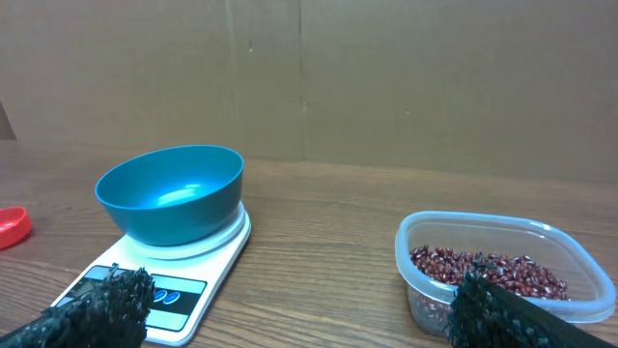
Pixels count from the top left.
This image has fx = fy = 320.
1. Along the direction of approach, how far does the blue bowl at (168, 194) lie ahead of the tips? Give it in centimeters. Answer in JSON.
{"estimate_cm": 31.4}
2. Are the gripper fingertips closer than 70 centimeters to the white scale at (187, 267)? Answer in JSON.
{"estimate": true}
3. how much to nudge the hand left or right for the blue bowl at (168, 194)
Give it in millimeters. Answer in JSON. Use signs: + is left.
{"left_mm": 196}
